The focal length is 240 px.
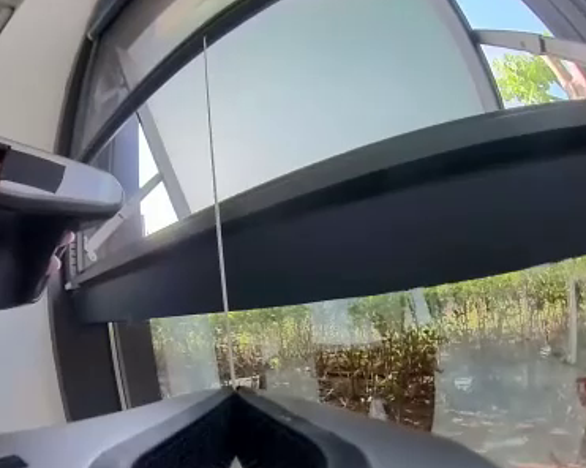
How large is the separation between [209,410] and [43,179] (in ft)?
0.465

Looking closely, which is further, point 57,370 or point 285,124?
point 285,124

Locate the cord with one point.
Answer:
[220,252]

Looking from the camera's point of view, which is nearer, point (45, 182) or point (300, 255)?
point (45, 182)

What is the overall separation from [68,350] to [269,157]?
607 millimetres

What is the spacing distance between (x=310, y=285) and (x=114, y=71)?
82.2 cm

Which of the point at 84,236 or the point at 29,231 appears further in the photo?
the point at 84,236

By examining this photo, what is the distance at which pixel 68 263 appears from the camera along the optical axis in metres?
0.323

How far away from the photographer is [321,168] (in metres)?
0.165

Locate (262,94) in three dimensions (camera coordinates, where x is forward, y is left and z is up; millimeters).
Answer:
(532, 58, 329)

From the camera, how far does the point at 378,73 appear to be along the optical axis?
461 mm

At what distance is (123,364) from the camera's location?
14.98 inches

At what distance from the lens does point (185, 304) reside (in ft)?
0.708

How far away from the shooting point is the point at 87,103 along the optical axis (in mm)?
430

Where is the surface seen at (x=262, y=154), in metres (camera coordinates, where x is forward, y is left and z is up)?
(0.565, 0.067, 0.191)

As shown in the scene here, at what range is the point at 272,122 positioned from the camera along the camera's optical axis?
0.543 meters

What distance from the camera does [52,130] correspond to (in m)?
0.388

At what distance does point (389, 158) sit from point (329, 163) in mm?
39
